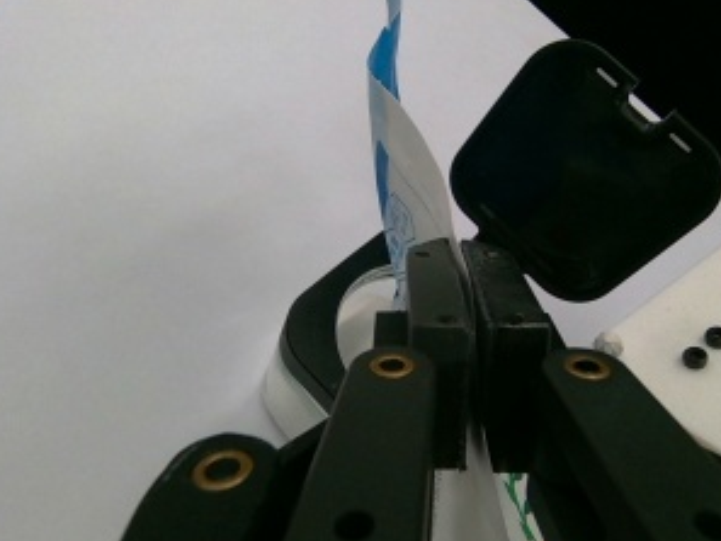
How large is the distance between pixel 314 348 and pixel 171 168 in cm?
15.9

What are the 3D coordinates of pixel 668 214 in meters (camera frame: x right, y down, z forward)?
(0.095, -0.017, 0.154)

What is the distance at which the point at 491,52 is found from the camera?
0.403 metres

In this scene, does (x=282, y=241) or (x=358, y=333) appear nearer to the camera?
(x=358, y=333)

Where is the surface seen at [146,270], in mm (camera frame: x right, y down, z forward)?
(-97, 0, 250)

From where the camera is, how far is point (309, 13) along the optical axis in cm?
36.6

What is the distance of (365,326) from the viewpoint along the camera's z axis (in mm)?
181

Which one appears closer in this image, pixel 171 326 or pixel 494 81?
pixel 171 326

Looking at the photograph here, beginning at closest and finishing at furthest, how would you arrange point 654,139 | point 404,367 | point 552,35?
1. point 404,367
2. point 654,139
3. point 552,35

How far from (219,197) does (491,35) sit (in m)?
0.268

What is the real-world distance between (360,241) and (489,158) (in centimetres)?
11.7

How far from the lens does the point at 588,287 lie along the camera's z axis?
7.09 inches

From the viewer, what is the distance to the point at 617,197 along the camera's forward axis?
161 mm

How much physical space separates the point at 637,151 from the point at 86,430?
22.3 cm

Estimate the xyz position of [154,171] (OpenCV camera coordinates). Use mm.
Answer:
(-104, -50, 276)

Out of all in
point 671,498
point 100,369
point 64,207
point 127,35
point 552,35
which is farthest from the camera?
point 552,35

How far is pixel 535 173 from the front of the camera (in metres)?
0.175

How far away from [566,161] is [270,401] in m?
0.147

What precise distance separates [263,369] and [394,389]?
18.1 cm

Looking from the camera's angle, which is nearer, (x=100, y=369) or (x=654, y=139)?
(x=654, y=139)

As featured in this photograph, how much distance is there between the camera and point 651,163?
0.152 m

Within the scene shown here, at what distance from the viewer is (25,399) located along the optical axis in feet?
0.700

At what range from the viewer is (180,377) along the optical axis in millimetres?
232
